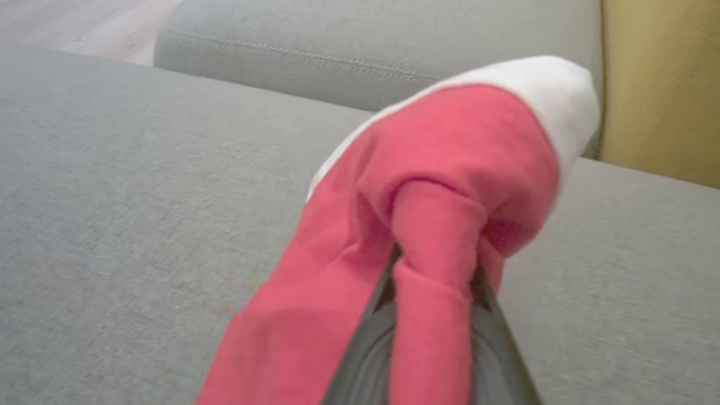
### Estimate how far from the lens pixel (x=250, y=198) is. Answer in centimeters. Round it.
The camera is 27 cm from pixel (x=250, y=198).

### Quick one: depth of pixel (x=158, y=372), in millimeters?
Looks like 199 mm.

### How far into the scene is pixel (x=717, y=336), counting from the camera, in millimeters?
About 190 mm.

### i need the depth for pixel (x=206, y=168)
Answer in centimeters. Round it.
It's 30 cm away.

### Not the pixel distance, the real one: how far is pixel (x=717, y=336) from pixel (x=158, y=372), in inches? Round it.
It's about 10 in.

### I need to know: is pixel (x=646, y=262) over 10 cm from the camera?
Yes

